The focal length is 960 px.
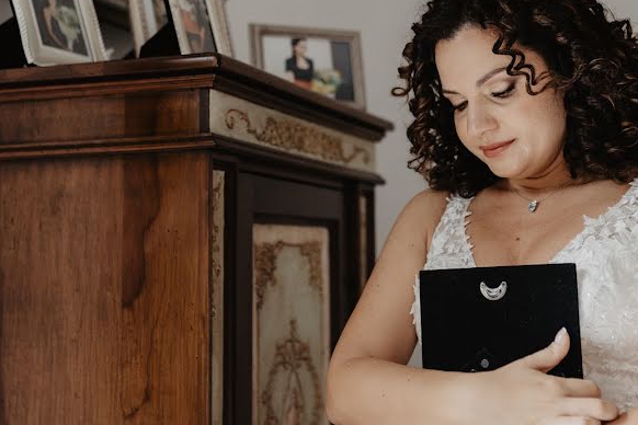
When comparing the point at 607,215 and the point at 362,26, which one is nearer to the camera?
the point at 607,215

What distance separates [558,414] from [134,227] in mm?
717

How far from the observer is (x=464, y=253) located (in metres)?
1.30

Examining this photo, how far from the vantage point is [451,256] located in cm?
130

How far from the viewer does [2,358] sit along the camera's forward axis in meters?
1.51

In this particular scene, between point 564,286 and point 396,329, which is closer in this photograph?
point 564,286

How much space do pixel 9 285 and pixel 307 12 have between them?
1700mm

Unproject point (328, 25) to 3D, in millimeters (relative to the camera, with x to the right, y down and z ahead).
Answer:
(29, -587, 2984)

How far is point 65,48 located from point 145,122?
11.9 inches

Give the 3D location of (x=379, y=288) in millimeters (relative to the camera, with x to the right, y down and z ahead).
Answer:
(85, 106, 1335)

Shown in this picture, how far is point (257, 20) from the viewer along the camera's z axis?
2.85 metres

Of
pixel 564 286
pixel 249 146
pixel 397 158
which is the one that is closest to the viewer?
pixel 564 286

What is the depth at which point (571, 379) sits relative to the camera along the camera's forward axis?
1031 millimetres

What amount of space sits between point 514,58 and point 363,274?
932 mm

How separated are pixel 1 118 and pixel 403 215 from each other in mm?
662

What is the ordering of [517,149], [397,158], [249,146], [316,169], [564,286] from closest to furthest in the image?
[564,286] → [517,149] → [249,146] → [316,169] → [397,158]

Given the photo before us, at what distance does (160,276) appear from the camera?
144cm

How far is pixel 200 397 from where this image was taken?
1407mm

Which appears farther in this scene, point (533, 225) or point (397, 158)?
point (397, 158)

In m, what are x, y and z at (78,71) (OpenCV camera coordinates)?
(-0.37, -0.21, 1.46)

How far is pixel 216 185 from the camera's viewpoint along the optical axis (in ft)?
4.79

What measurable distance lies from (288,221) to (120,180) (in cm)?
40

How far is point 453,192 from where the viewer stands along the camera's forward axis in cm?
143
